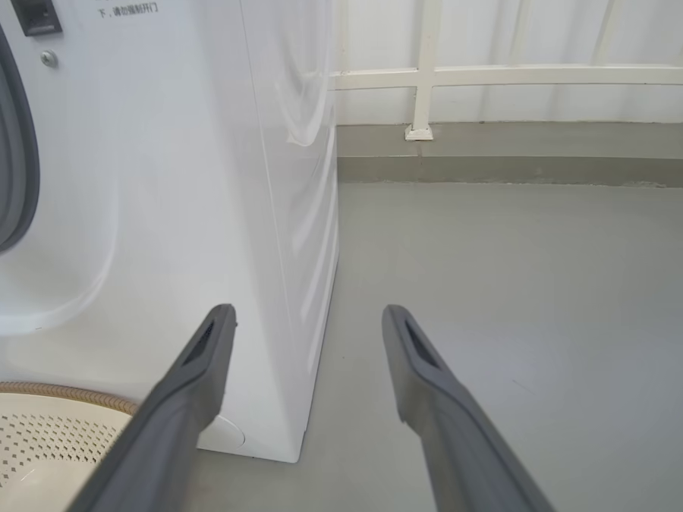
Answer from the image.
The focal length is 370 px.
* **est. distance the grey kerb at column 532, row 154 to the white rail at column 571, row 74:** 8.6 inches
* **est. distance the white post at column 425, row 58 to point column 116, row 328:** 39.7 inches
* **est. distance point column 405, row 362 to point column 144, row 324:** 10.6 inches
